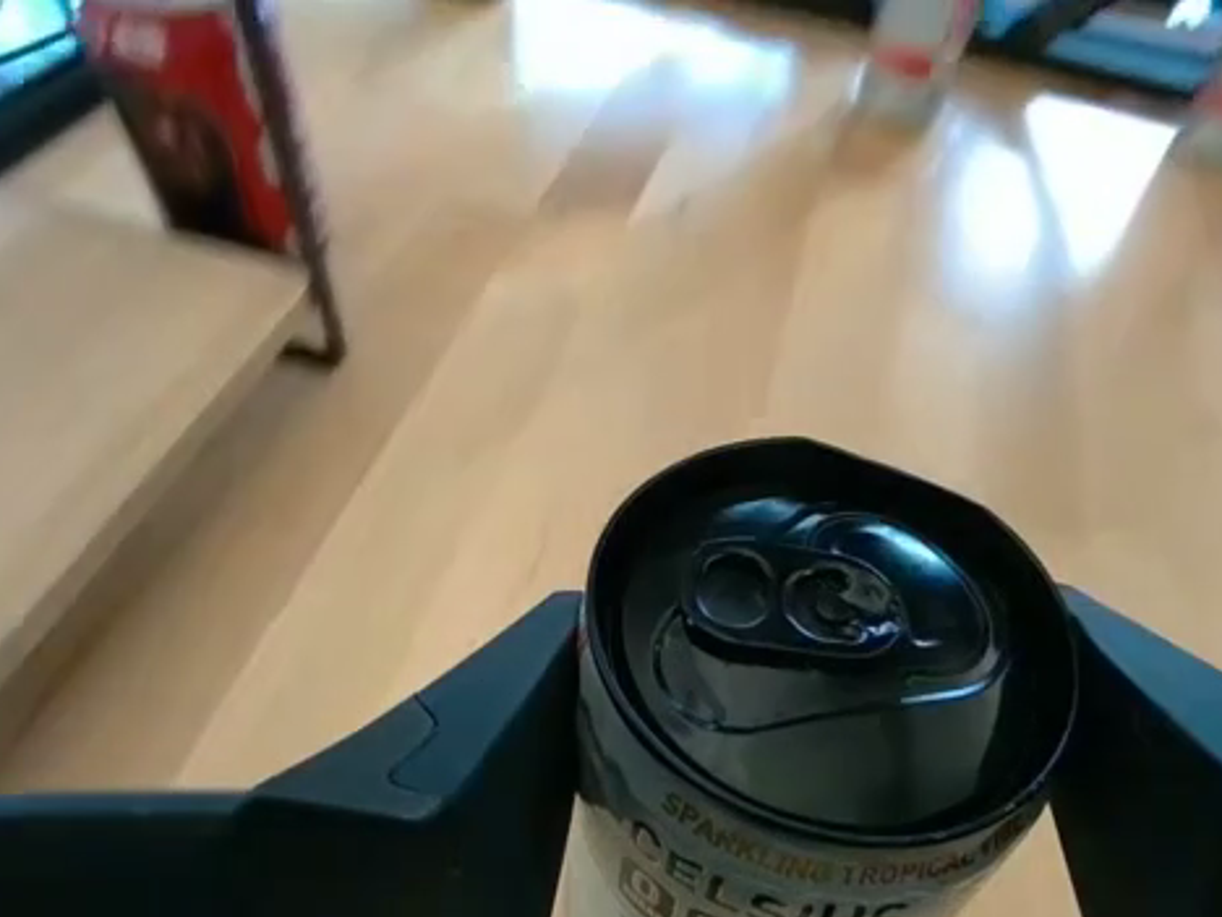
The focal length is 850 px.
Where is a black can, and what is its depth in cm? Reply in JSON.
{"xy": [829, 657], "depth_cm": 8.3}
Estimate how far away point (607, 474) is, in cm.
33.6
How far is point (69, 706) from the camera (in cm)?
25.5
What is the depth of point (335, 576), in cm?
29.3
